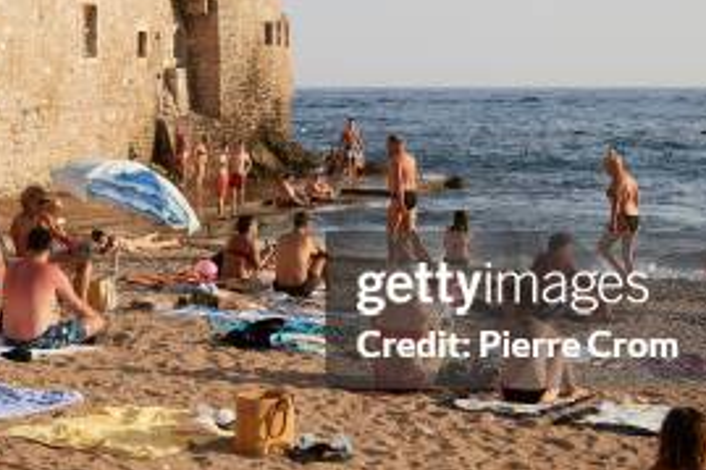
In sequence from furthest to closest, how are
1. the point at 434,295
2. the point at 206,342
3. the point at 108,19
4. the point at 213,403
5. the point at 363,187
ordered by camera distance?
1. the point at 363,187
2. the point at 108,19
3. the point at 434,295
4. the point at 206,342
5. the point at 213,403

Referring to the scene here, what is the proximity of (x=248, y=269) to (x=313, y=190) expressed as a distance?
19325 millimetres

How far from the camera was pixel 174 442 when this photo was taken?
8343 mm

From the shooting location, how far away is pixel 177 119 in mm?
36361

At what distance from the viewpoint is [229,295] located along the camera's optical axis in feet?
47.6

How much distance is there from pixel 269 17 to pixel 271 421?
34.4m

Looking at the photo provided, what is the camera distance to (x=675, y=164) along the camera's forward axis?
61.4m

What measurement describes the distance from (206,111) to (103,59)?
6009 millimetres

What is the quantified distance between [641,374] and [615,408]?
9.30 ft

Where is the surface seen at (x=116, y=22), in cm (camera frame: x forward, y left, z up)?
(3329, 618, 558)

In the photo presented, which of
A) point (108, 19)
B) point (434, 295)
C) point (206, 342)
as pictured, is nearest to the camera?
point (206, 342)

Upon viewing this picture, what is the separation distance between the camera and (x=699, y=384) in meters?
12.3

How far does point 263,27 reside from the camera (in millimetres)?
41120

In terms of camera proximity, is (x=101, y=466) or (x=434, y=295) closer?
(x=101, y=466)

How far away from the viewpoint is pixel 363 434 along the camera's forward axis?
914 centimetres

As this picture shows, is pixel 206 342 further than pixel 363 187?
No

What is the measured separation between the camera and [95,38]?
3225 centimetres

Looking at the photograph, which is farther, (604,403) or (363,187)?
(363,187)

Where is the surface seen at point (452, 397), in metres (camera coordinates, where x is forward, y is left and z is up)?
(10.45, -0.76, -1.26)

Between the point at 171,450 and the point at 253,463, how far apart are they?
0.52m

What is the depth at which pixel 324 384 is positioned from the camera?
10.7m

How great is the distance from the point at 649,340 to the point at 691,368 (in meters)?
1.74

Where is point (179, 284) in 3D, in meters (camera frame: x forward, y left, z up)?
(15.77, 2.11, -0.62)
